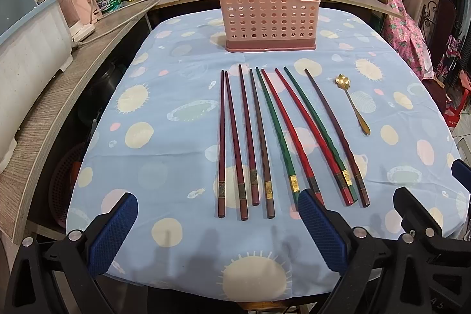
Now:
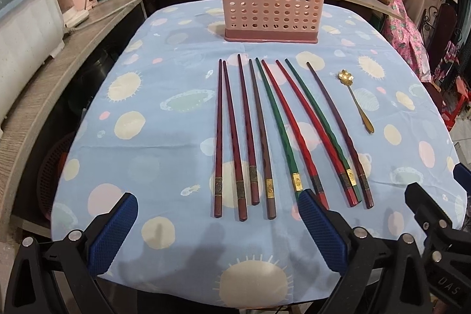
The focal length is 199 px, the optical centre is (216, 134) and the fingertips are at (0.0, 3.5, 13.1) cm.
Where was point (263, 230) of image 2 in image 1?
[263, 229]
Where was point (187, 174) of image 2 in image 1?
[192, 178]
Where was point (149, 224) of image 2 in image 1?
[159, 225]
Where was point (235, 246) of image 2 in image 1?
[237, 243]
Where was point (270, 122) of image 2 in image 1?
[269, 128]
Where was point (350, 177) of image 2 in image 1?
[346, 177]
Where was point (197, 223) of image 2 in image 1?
[202, 223]
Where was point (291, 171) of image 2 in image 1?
[289, 174]
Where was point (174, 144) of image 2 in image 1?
[180, 151]
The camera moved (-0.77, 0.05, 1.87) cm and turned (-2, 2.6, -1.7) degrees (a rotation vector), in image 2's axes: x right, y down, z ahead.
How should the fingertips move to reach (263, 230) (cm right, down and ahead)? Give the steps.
Match in image 1: (263, 229)
Lens distortion: significant, but it mostly cancels in the depth
Without the rotation = (263, 229) rotated by (2, -2.6, 1.7) degrees = (250, 221)
Shift in x = 250 - 263 = -13 px
Pixels from centre = 250 - 216 = 34 px
Depth = (focal length * move right - pixels from centre * move ahead) / shift = (199 * (-0.77) - 34 * 1.87) / (-13) = (-153.23 - 63.58) / (-13) = -216.81 / (-13) = 16.7 cm
Right of the camera: about 4.4 cm
Down from the camera: about 9.1 cm
From the fingertips = (right, down, depth) - fingertips = (4.4, 9.1, 16.7) - (0.0, 3.5, 13.1) = (4.4, 5.6, 3.6) cm
Between the fingers? no
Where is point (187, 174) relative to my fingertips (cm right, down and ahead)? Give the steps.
Match in image 1: (192, 178)
Lens distortion: small
Without the rotation = (192, 178) rotated by (2, -2.6, 1.7) degrees = (182, 170)
Shift in x = 182 - 187 = -5 px, too small to triangulate
Depth: about 20.6 cm
Right of the camera: about -3.1 cm
Down from the camera: about 4.3 cm
From the fingertips = (right, down, depth) - fingertips = (-3.1, 4.3, 20.6) - (0.0, 3.5, 13.1) = (-3.1, 0.8, 7.5) cm
Between the fingers? no
